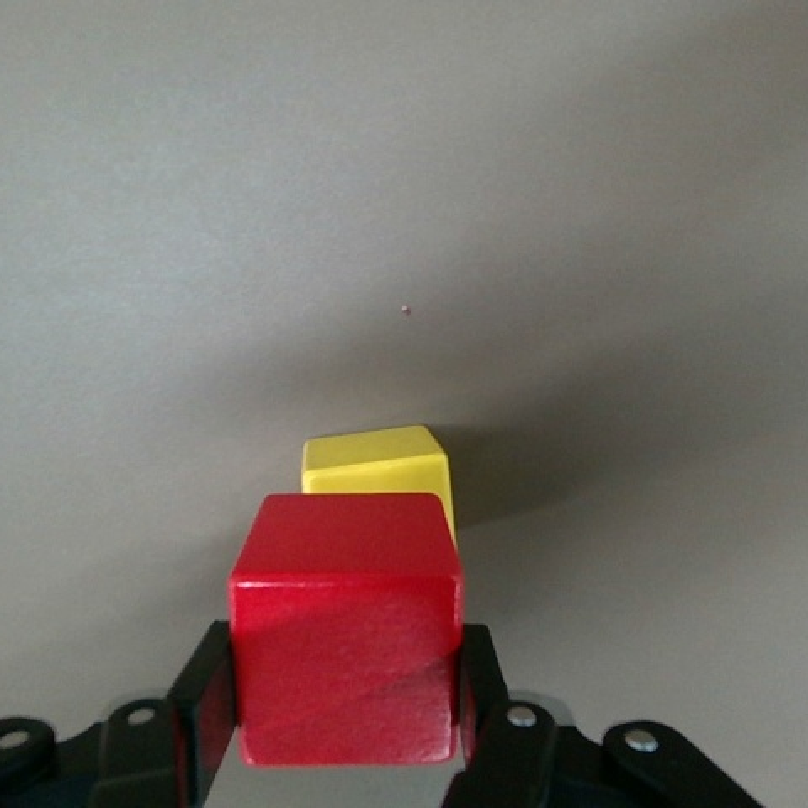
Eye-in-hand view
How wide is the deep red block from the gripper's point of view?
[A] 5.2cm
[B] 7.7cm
[A]
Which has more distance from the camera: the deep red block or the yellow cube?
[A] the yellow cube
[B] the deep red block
[A]
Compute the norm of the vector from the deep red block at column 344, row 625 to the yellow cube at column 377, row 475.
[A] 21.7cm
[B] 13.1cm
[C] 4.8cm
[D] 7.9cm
[D]
